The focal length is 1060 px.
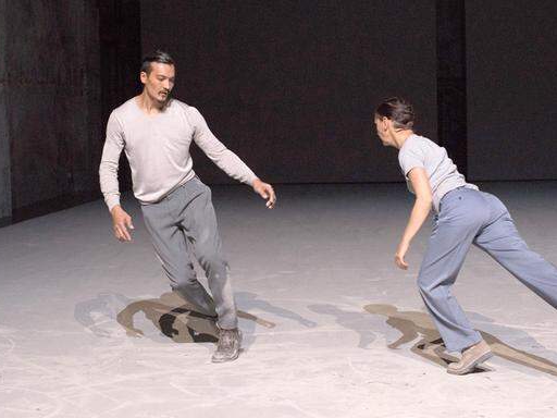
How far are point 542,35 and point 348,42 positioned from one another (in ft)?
12.0

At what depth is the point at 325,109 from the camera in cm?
2065

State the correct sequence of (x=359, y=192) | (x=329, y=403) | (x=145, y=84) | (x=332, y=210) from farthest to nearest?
(x=359, y=192) → (x=332, y=210) → (x=145, y=84) → (x=329, y=403)

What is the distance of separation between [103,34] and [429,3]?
243 inches

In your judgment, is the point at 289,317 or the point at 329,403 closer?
the point at 329,403

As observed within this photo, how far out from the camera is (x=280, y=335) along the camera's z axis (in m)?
6.29

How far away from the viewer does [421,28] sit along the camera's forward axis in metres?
20.4

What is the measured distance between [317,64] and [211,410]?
644 inches

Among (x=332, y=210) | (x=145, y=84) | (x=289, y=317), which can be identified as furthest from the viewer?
(x=332, y=210)

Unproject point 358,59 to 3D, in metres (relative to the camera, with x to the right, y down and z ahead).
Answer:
(1.54, -2.88, 20.48)

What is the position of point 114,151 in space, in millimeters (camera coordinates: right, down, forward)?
(-908, -317, 5894)

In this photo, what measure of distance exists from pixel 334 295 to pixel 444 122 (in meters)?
12.8

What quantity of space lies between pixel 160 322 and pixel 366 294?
5.46ft

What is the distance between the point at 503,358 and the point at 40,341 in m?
2.67

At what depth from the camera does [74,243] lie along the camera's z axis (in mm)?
11329

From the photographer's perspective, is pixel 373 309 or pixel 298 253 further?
pixel 298 253

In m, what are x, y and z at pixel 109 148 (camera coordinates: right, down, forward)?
(-0.94, -0.33, 5.89)

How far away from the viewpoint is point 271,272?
351 inches

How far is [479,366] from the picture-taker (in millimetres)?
5328

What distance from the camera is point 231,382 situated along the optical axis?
16.8ft

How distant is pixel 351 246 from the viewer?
10.6m

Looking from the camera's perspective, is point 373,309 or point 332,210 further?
point 332,210

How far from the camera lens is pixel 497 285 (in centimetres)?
799
